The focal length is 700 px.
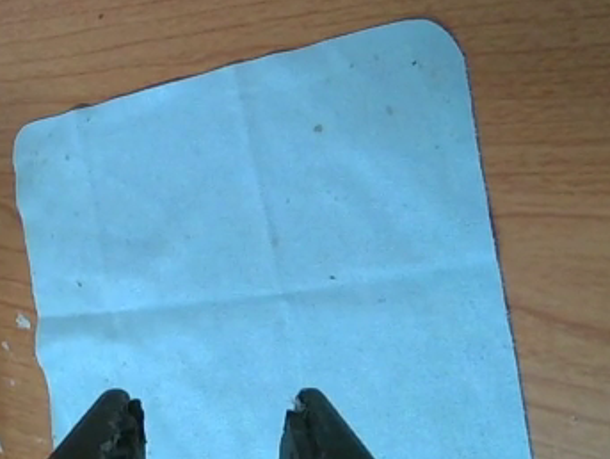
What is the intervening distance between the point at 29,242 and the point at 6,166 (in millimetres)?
27

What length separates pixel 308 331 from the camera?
0.182 meters

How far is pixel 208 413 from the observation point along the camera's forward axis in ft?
0.644

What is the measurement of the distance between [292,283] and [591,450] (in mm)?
75

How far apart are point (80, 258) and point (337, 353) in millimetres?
84

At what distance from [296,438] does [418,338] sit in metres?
0.091

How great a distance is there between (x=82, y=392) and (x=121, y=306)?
0.033 metres

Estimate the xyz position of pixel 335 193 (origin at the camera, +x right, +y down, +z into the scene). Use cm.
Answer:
(0.7, -0.9, 17.6)

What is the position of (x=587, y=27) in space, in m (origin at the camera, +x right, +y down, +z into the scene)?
(0.058, -0.042, 0.151)

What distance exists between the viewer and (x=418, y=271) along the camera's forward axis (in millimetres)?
170

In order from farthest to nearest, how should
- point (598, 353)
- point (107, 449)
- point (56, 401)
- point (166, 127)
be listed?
point (56, 401) > point (166, 127) > point (598, 353) > point (107, 449)

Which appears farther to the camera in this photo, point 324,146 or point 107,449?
point 324,146

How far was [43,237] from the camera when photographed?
0.214 metres

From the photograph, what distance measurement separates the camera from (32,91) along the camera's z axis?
21.0 centimetres

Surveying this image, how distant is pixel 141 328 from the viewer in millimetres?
202

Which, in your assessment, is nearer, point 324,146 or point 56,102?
point 324,146

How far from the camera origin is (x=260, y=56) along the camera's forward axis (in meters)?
0.179

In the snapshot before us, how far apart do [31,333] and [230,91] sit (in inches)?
4.15

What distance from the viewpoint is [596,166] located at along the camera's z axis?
154 mm

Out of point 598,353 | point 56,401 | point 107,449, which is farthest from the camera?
point 56,401

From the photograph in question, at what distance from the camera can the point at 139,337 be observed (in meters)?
0.203

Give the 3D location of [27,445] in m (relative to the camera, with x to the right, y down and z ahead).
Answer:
(-0.092, 0.072, 0.225)
